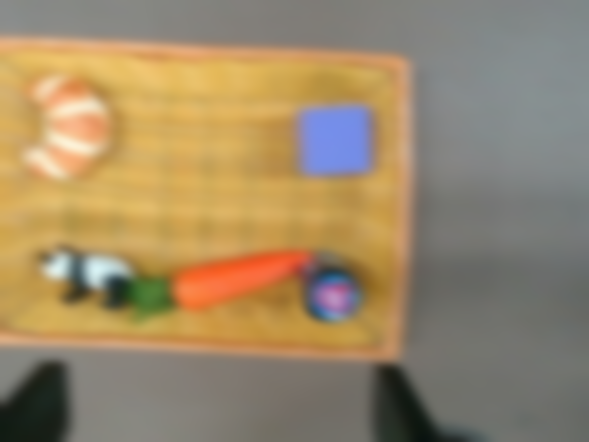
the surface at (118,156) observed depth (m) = 0.51
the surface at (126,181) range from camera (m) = 0.52
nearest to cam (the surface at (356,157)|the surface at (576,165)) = surface at (356,157)
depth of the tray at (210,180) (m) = 0.53
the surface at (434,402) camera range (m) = 0.58
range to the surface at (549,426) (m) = 0.60
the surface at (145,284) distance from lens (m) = 0.51
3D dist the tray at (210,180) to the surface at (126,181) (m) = 0.09
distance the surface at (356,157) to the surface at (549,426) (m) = 0.38
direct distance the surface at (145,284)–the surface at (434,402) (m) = 0.34
